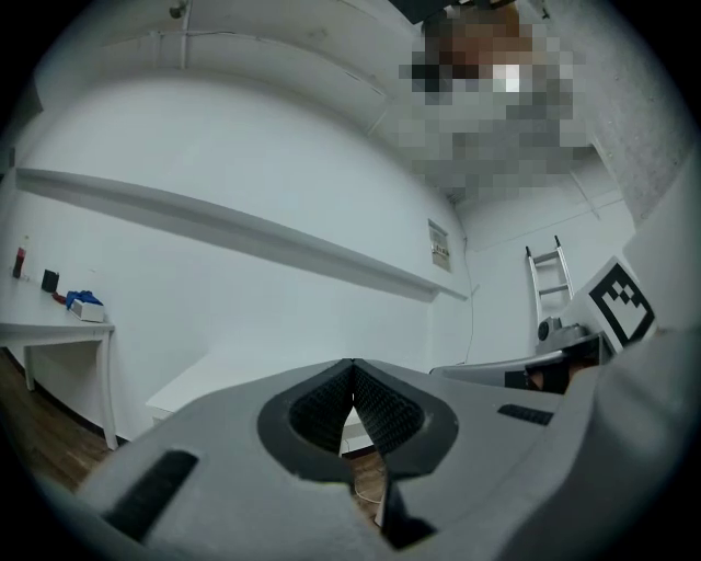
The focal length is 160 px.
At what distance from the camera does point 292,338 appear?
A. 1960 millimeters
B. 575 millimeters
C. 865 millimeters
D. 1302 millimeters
C
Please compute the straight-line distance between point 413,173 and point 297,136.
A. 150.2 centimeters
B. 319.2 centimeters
A
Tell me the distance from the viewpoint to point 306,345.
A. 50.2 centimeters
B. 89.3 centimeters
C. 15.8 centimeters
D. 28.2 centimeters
B
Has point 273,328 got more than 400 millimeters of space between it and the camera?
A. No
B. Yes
B
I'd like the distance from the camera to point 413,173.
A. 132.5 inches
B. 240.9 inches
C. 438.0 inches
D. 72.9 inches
D
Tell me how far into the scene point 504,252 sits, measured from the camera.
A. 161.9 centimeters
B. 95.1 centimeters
A
